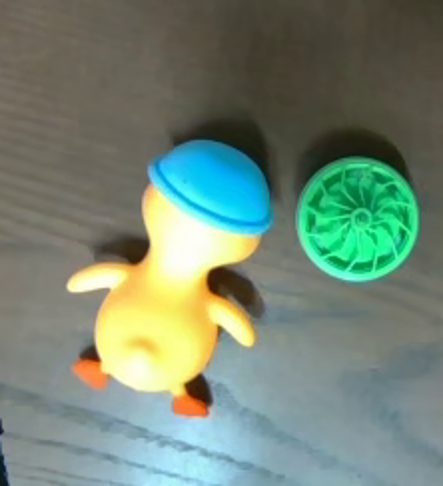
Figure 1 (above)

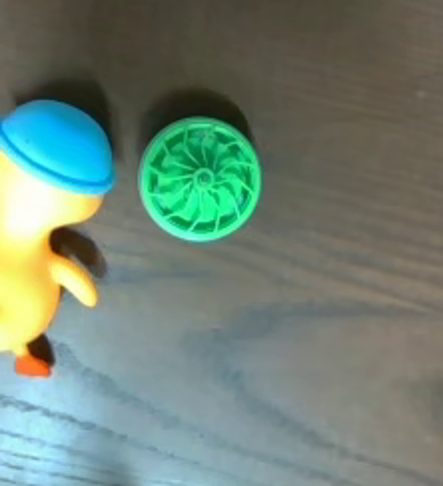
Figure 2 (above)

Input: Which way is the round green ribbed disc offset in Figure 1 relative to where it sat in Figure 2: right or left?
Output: Right
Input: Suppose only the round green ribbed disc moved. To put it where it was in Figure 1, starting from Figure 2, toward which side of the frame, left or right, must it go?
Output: Right
